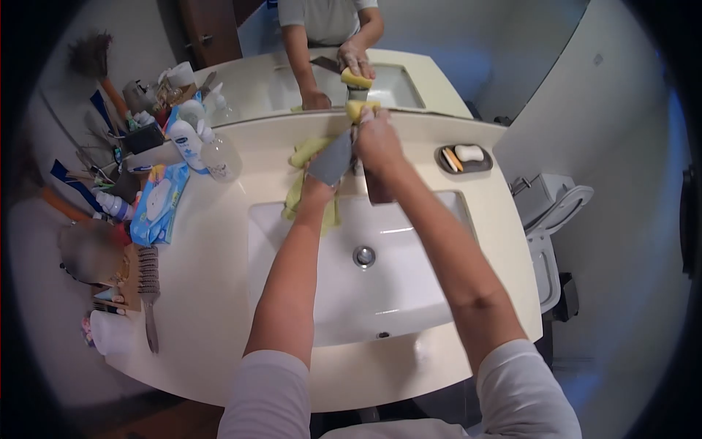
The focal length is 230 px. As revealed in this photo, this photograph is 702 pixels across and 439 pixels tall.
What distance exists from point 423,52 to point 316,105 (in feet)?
6.35

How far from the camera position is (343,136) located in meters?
0.36

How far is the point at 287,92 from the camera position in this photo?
78.9 cm

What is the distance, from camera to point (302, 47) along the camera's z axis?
55.2 cm

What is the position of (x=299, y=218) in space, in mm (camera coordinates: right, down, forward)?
(-95, -4, 383)

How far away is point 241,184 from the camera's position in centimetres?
49.1

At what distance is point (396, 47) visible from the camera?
182.2 centimetres

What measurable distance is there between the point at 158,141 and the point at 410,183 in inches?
22.92

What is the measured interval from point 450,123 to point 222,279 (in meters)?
0.65

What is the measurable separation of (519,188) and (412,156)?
0.70 metres

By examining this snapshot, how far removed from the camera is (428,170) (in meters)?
0.54

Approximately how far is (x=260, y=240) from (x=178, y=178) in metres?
0.26

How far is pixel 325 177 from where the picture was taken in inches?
13.38

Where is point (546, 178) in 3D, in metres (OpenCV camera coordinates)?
(0.935, -0.210, 0.782)

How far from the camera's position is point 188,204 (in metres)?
0.44

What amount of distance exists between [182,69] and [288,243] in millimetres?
950

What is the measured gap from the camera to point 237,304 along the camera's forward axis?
370 millimetres

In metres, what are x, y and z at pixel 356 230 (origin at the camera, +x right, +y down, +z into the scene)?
(0.007, 0.023, 0.601)
